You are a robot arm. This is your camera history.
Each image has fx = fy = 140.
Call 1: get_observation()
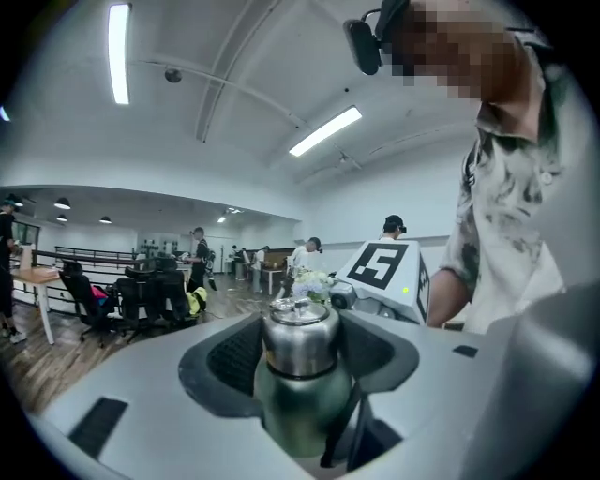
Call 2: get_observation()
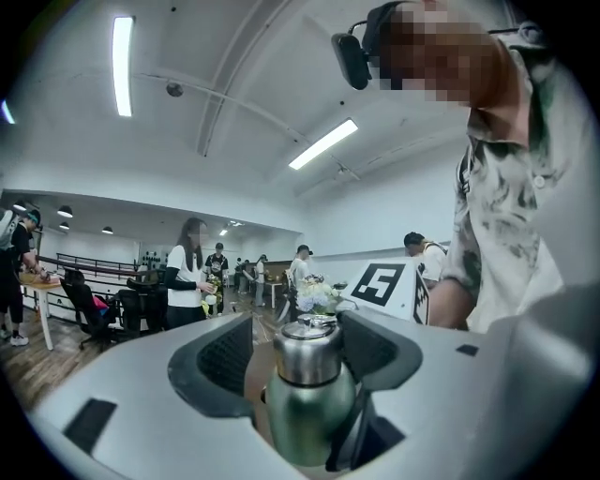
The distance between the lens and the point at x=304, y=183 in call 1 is 404 cm.
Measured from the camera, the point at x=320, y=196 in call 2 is 400 cm away.
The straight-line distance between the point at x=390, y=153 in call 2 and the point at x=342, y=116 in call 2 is 112 cm.
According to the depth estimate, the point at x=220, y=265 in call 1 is 546 cm from the camera.
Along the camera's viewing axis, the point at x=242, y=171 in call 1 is 302 cm out.
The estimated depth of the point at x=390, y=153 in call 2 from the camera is 214 cm.
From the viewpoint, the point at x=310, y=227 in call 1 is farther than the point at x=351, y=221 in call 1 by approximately 95 cm.
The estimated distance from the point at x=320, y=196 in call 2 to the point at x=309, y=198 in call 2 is 45 cm.
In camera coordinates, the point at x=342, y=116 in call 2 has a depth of 182 cm.
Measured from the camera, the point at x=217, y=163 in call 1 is 263 cm away.
